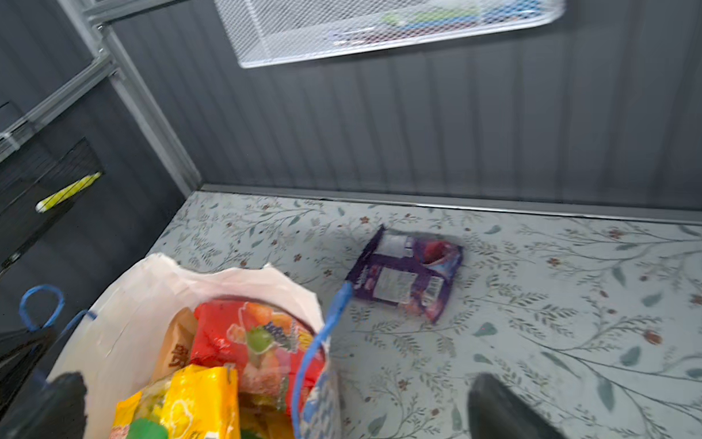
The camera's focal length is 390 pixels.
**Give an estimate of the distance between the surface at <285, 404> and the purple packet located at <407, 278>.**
roughly 27.6 cm

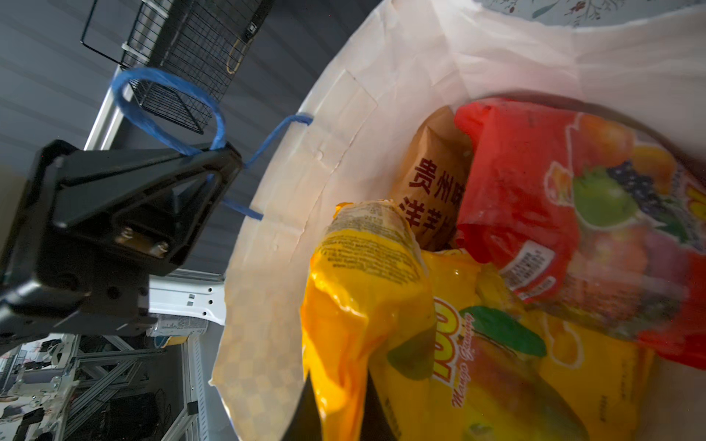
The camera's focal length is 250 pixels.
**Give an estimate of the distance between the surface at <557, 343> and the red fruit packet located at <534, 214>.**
roughly 10.1 cm

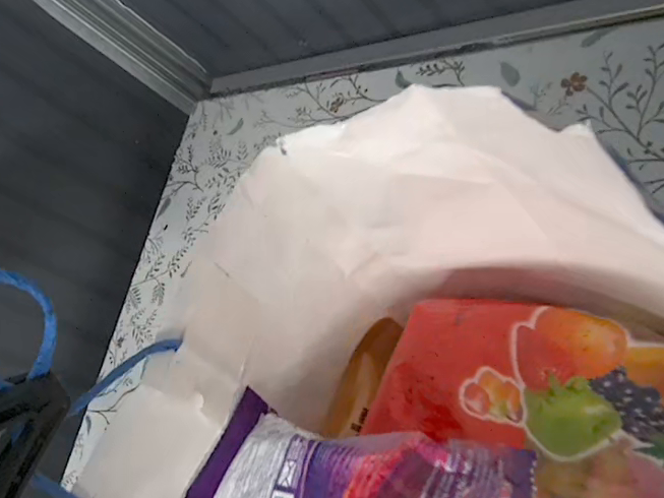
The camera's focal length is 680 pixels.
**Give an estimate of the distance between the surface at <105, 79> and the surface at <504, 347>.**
roughly 70.2 cm

